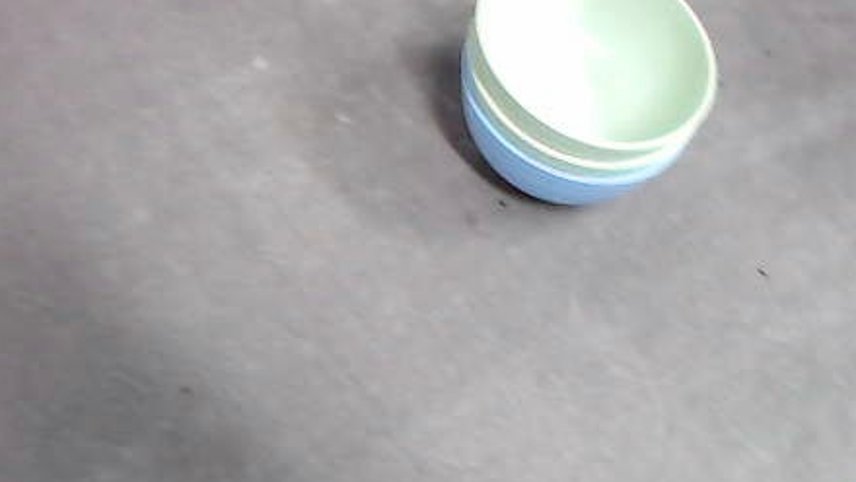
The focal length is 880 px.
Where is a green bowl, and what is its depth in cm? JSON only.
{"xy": [594, 59], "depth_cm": 55.5}
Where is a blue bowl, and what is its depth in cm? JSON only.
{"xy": [534, 175], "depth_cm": 51.1}
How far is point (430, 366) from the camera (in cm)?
48.3
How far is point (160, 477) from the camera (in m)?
0.43
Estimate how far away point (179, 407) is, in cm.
44.5
